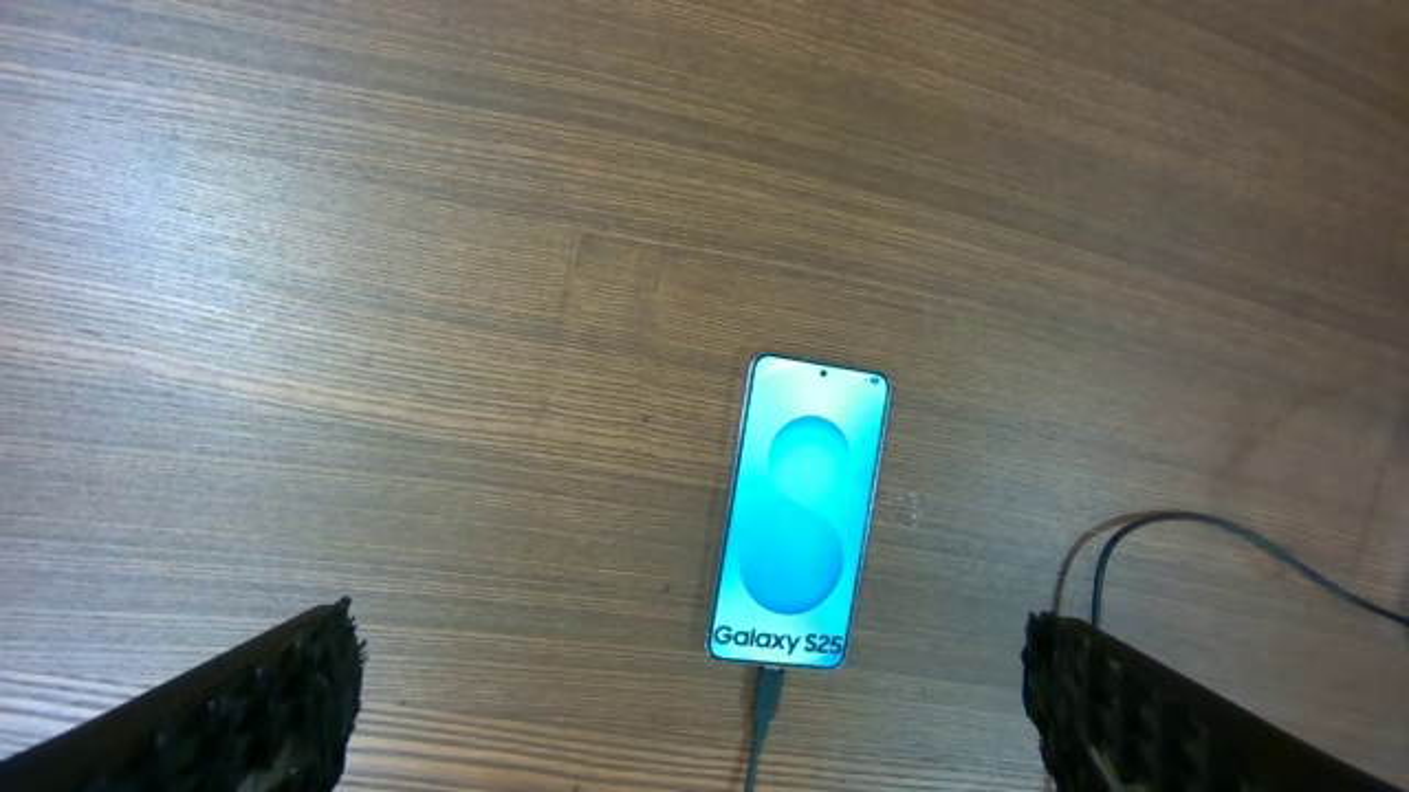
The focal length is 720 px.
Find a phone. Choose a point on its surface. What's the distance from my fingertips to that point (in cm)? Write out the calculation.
Where the fingertips would meet: at (699, 650), depth ≈ 9.5 cm
Phone: at (815, 403), depth ≈ 33.8 cm
Ahead = object depth - fingertip depth = 33.8 - 9.5 = 24.3 cm
Right of the fingertips ≈ 5.3 cm
Down from the fingertips ≈ -3.1 cm
Straight-line distance = sqrt(ahead^2 + right^2 + down^2) = sqrt(24.3^2 + 5.3^2 + (-3.1)^2) = 25.1 cm
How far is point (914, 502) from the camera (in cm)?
36.1
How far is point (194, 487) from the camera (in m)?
0.29
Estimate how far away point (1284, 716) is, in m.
0.41
